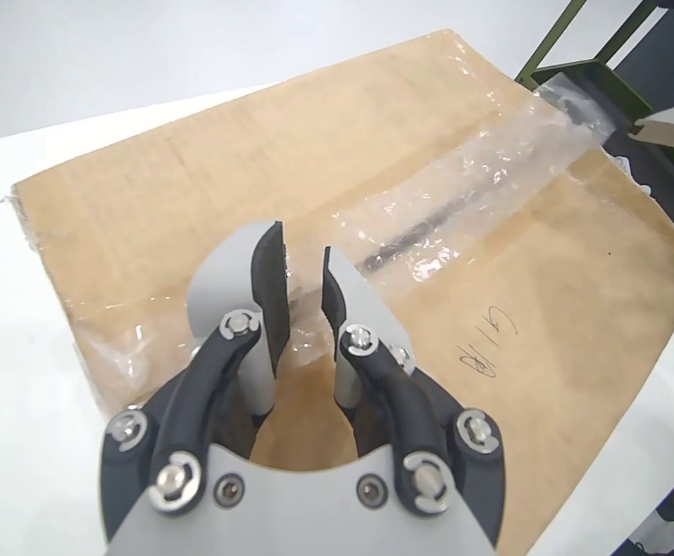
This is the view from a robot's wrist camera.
Q: Length of the straight line joining point (463, 185) and point (189, 41) (centimeters)?
A: roughly 162.8 centimetres
Q: In this picture, how far from the camera is point (215, 396) (centimeters)?
A: roughly 7.6 centimetres
Q: Guess how far point (575, 55) is from the lens. In centimeters, please.
A: roughly 193.6 centimetres
Q: Depth of point (463, 185) from the viewer (centimeters)?
A: roughly 19.4 centimetres
Q: depth from camera for point (556, 130)
In centimeters, please.
A: roughly 22.3 centimetres
Q: What is the distance between point (375, 205) and point (29, 17), measured point to point (centimeters)?
A: roughly 196.3 centimetres
